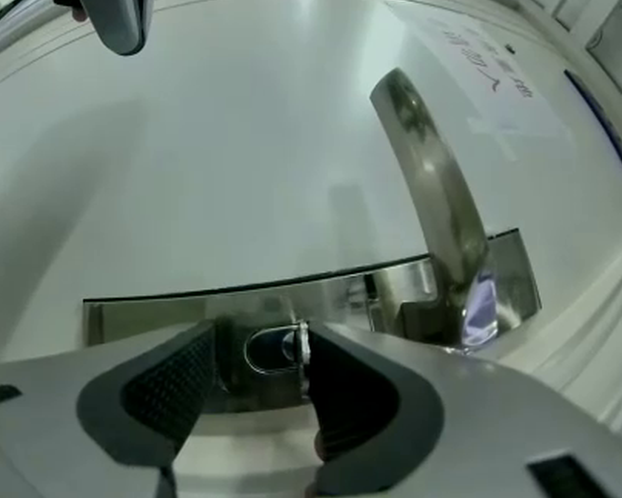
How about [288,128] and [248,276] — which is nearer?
[248,276]

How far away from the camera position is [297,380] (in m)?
0.127

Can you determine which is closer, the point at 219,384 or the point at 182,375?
the point at 182,375

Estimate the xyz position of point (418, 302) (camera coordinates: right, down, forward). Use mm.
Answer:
(55, 28, 119)

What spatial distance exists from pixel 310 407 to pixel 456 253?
0.352 feet

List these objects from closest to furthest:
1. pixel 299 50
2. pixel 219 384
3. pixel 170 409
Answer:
pixel 170 409
pixel 219 384
pixel 299 50

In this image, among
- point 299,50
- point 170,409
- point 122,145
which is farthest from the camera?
point 299,50

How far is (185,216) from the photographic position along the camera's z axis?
143 millimetres

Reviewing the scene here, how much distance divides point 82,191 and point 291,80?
0.218 meters

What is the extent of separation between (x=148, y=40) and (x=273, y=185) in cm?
28.8

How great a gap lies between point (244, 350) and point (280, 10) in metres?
0.403

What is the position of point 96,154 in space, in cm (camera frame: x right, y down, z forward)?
(-18.7, -7.9, 13.8)

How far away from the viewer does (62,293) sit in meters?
0.111

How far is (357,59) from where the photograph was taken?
0.211m

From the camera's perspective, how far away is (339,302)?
0.453 feet

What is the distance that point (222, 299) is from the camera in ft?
0.424

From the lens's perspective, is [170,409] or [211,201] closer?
[170,409]

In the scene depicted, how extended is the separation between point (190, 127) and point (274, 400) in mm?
207

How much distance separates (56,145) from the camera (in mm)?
131

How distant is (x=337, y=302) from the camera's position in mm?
138

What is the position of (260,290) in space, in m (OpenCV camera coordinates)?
(-0.028, 0.025, 0.134)

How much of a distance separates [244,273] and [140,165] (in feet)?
0.402

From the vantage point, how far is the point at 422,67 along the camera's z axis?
22.7 cm
